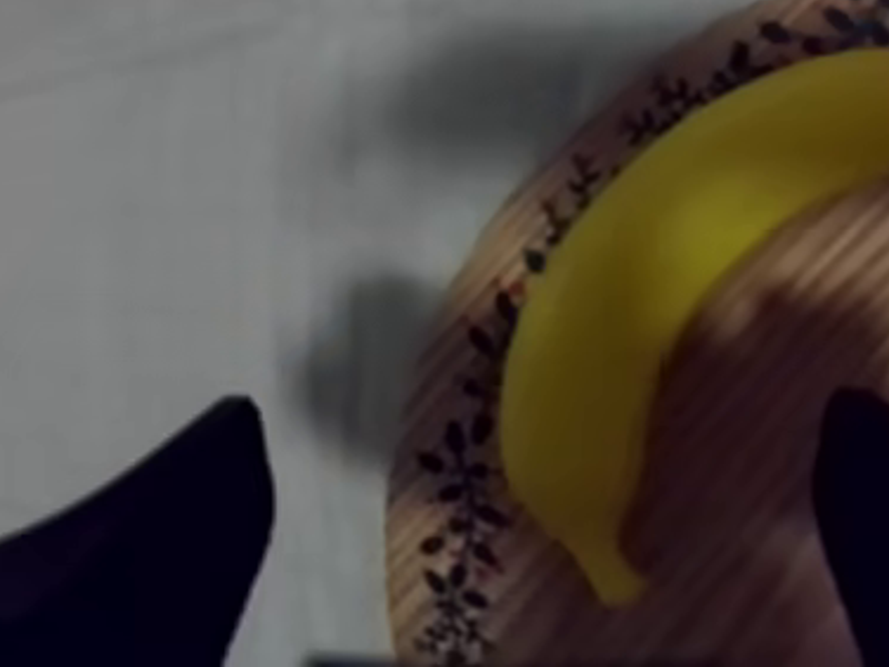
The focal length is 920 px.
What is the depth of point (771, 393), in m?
0.217
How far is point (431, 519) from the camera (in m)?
0.231
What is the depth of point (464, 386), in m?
0.231
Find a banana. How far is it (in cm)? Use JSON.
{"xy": [703, 251], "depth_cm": 18.5}
